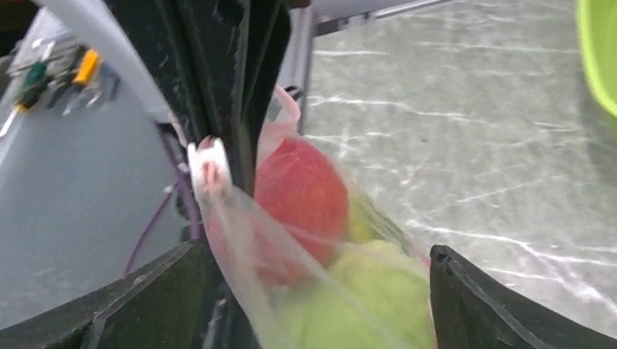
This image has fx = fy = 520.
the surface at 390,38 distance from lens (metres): 0.647
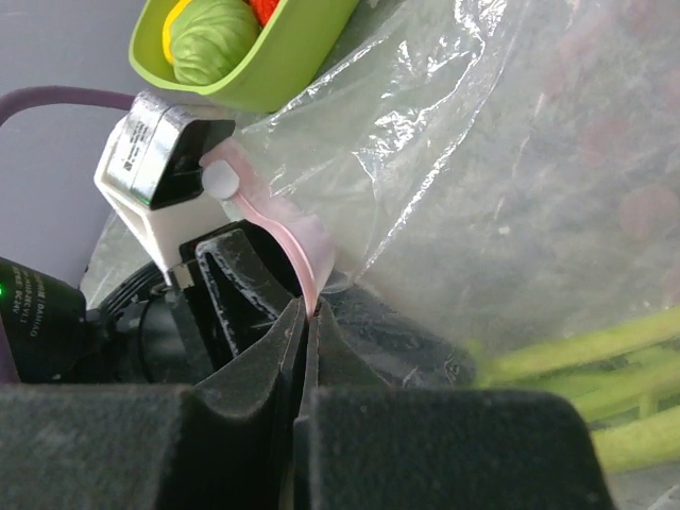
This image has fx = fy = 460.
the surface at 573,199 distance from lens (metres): 0.263
